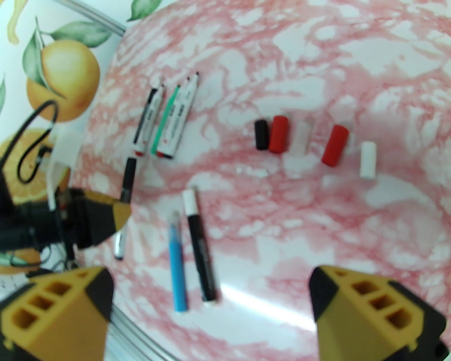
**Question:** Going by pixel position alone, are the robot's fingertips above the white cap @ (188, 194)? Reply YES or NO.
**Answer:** NO

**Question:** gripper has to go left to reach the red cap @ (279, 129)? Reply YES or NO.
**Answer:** NO

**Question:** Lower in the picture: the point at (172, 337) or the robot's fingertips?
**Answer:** the point at (172, 337)

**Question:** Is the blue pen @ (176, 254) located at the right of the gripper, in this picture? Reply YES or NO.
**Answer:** NO

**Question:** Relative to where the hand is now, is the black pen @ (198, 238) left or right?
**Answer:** left

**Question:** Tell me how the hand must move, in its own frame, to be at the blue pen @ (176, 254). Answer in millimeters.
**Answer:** left: 46, down: 136, forward: 142

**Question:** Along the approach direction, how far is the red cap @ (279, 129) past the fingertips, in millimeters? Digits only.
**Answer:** 165

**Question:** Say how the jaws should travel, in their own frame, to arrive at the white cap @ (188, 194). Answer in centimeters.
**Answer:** left: 3.0, down: 7.2, forward: 18.2

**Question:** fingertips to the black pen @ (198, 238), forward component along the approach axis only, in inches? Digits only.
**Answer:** 5.5

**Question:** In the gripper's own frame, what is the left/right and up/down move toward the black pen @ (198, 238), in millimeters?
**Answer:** left: 18, down: 105

